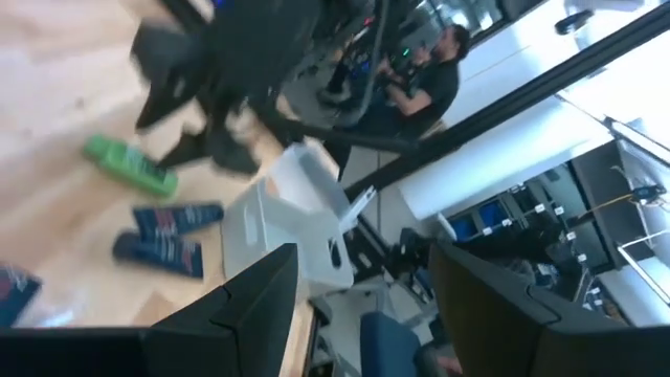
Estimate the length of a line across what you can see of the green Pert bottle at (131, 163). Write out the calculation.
Actual size ≈ 3.5 cm
Endpoints: (124, 179), (138, 151)
Size in pixels = sqrt((138 - 124)^2 + (179 - 151)^2) = 31 px
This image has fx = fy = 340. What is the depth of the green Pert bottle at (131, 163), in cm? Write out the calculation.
Depth = focal length * actual size / size in pixels = 340 * 3.5 / 31 = 38.4 cm
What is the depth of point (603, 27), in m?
3.759
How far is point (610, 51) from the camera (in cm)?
58.3
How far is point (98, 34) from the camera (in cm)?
44.7
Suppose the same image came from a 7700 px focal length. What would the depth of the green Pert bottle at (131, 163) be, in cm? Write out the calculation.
Depth = focal length * actual size / size in pixels = 7700 * 3.5 / 31 = 869.4 cm
